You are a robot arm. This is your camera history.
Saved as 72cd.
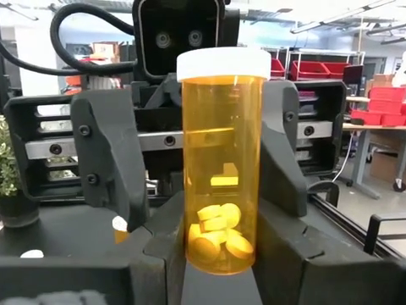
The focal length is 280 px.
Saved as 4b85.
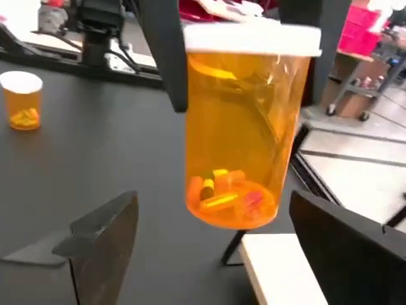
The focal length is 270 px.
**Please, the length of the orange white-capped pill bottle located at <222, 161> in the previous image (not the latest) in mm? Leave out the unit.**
58

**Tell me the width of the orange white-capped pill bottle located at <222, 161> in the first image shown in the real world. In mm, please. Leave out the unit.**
22

